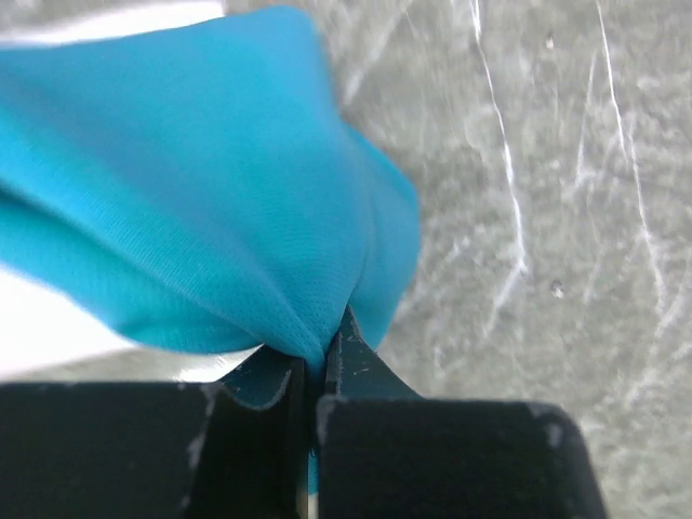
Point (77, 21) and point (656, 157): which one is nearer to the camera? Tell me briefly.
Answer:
That would be point (77, 21).
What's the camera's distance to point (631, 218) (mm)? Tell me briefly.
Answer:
Roughly 348 millimetres.
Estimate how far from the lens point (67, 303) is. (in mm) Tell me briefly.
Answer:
The depth is 279 millimetres.
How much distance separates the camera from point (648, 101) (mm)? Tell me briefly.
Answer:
Depth: 337 millimetres.
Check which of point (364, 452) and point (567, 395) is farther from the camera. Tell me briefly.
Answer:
Point (567, 395), it's more distant.
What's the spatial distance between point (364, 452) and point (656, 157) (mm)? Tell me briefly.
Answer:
Approximately 417 millimetres.
